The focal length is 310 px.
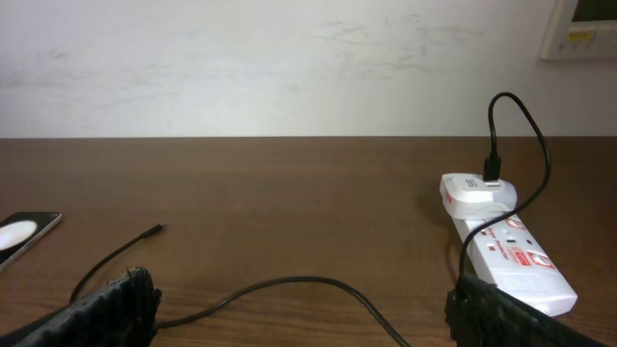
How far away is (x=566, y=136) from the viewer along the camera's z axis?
1.887ft

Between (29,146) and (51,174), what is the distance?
7.54 inches

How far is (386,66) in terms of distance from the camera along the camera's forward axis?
549mm

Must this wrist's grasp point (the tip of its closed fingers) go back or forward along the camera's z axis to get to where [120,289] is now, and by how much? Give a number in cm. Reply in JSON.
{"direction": "back", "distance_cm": 1.7}

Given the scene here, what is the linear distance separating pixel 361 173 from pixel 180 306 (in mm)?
313

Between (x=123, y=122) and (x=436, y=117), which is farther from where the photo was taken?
(x=123, y=122)

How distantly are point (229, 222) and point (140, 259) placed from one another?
10.8cm

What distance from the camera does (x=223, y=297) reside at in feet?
0.980

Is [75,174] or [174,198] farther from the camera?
[75,174]

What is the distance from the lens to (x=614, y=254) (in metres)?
0.321

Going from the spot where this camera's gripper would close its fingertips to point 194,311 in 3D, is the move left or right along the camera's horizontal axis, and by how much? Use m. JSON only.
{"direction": "left", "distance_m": 0.102}

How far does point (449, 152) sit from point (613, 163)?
0.238 m

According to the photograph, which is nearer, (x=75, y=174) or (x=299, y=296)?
(x=299, y=296)

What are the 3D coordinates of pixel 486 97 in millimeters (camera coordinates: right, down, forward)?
(325, -134, 558)

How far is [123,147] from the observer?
0.626 m

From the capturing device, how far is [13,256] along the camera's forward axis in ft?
1.184

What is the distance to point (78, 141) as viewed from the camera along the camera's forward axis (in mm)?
675

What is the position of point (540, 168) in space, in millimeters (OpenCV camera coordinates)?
(363, -7, 479)

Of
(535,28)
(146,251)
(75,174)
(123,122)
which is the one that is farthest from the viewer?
(123,122)

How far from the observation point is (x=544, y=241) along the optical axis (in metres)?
0.342

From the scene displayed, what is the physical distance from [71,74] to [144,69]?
0.156 metres

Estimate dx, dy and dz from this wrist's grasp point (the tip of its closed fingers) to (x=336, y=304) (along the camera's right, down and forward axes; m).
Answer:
(0.029, 0.086, 0.191)

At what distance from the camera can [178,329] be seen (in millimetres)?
272

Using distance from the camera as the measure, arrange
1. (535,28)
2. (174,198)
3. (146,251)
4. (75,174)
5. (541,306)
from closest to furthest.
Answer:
1. (541,306)
2. (146,251)
3. (174,198)
4. (535,28)
5. (75,174)

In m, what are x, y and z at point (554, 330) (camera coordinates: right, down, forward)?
(0.049, 0.031, 0.061)

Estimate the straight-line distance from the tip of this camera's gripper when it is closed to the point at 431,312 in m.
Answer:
0.229

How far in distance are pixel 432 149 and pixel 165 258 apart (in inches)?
17.89
